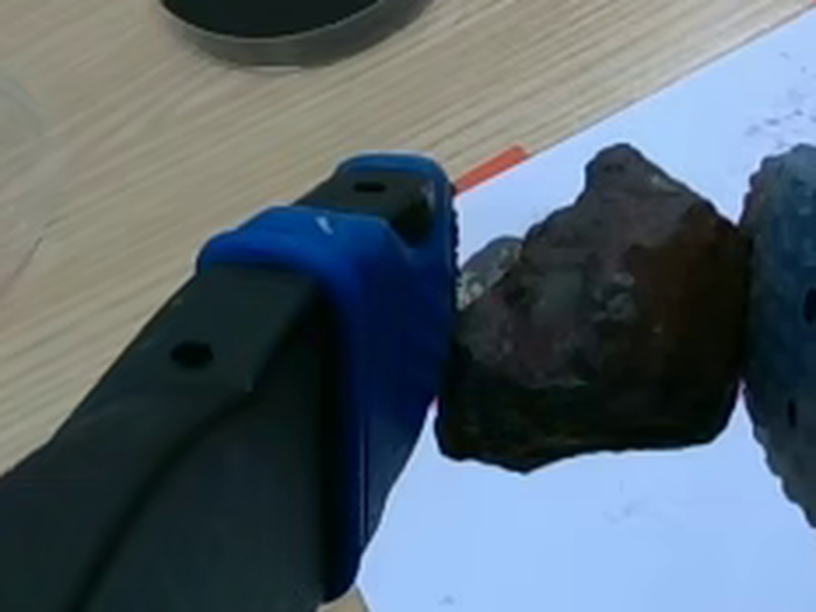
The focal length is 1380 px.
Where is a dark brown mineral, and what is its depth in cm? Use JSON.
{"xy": [600, 309], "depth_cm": 13.7}
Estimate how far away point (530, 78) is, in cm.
34.2
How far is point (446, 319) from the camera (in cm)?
13.9
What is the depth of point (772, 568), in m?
0.264
